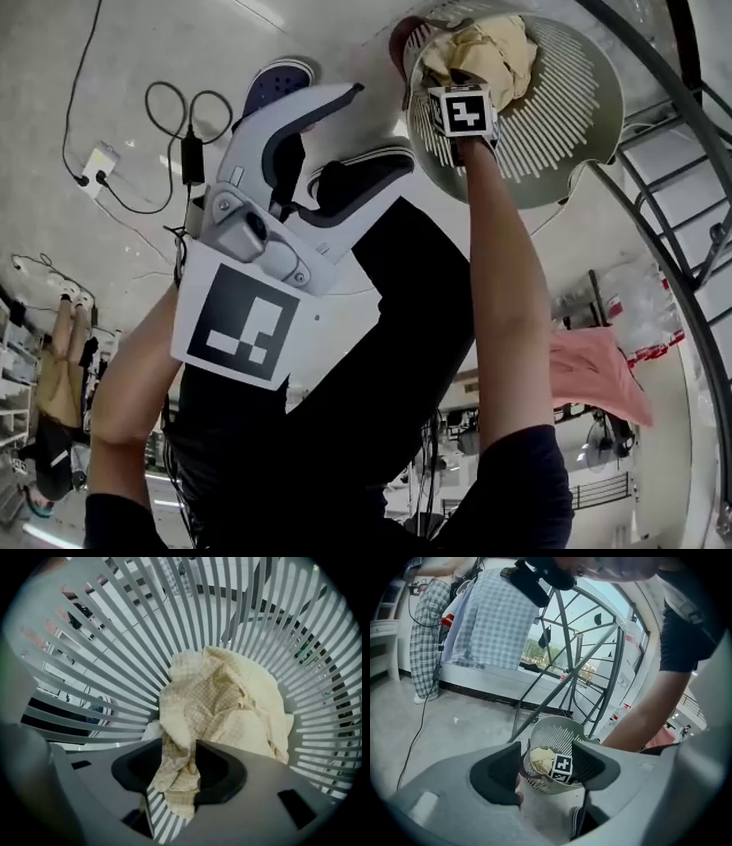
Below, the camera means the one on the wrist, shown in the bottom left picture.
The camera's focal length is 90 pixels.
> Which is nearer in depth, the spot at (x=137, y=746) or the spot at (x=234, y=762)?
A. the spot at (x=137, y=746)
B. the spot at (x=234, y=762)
B
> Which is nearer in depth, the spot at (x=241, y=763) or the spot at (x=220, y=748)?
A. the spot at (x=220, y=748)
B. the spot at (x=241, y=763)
B
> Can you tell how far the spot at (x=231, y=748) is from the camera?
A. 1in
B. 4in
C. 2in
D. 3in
D
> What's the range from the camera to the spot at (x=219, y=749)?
3in
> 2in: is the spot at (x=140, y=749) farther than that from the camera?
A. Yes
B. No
A
